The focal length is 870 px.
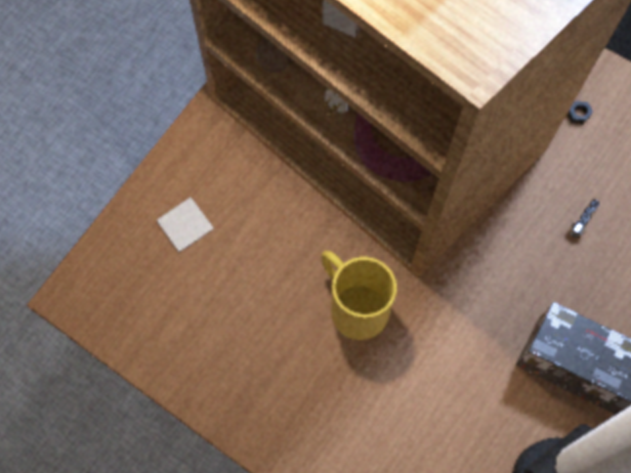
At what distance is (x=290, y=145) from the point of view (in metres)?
1.153

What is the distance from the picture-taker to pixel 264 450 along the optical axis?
102.6 cm

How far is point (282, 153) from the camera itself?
1149 mm

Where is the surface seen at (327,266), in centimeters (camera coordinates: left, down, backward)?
(-1.3, 3.7, -106.5)

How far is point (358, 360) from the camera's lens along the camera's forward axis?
1.066 meters

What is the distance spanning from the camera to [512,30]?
73.1cm

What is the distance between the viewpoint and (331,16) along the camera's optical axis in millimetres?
879

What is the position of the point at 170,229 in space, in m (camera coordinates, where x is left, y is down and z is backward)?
(0.188, -0.009, -1.120)

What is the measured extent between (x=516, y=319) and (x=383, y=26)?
482 millimetres

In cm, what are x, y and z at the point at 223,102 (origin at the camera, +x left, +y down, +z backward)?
(12.4, -17.9, -117.6)

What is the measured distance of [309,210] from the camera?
3.728 ft

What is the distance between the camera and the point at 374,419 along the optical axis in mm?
1041

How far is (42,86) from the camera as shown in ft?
7.503
